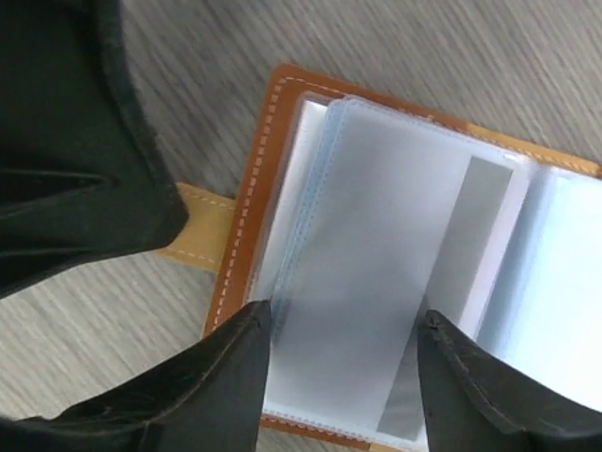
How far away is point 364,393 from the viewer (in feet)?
0.498

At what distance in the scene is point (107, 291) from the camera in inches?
6.11

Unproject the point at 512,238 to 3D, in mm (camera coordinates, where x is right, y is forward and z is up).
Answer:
(62, 149, -3)

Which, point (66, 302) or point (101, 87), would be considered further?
point (66, 302)

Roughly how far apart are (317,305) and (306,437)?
4.4cm

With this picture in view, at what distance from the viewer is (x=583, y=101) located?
0.503ft

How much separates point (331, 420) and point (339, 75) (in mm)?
101

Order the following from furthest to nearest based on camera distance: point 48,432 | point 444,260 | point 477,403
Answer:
point 444,260, point 477,403, point 48,432

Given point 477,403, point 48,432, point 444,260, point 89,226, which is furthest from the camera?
point 444,260

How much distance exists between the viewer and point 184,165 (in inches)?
6.02

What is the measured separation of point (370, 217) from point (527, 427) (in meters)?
0.088

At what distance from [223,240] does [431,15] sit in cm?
8.8

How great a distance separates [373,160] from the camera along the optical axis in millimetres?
145

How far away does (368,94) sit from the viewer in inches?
5.98

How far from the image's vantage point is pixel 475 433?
2.91 inches

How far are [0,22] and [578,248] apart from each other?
148 mm

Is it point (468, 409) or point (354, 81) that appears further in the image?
point (354, 81)

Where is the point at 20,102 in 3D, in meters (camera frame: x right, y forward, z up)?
(-0.041, 0.082, 0.018)

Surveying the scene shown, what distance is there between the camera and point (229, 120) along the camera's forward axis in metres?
0.152

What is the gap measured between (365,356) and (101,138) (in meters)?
0.092

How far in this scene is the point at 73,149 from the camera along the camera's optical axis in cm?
9.7

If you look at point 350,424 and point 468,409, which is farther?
point 350,424

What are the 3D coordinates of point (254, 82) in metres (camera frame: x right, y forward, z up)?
(-0.013, 0.151, 0.040)
